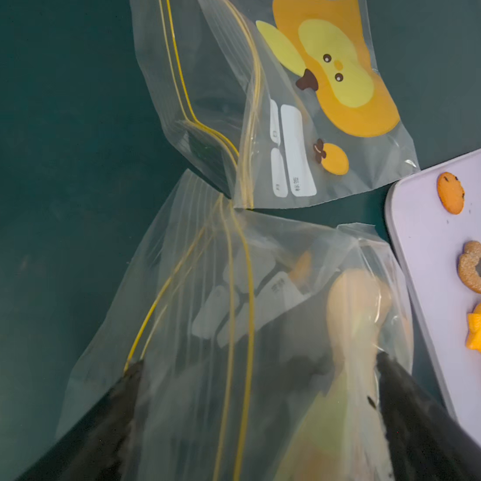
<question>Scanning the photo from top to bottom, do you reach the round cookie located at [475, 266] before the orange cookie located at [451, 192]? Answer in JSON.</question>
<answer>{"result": "no"}</answer>
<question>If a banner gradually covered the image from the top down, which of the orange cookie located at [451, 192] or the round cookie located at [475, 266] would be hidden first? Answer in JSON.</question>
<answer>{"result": "the orange cookie"}</answer>
